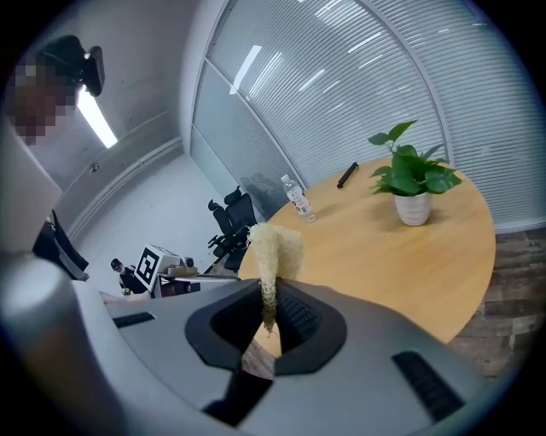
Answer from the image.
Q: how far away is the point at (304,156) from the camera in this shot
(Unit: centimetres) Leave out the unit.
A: 99.2
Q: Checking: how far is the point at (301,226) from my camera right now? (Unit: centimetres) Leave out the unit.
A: 57.1
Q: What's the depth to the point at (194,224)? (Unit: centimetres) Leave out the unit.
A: 251.1
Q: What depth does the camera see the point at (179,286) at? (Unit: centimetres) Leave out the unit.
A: 15.9
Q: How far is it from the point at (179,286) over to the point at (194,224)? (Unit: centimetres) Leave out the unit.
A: 280.7
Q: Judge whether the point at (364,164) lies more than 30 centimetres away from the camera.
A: Yes.
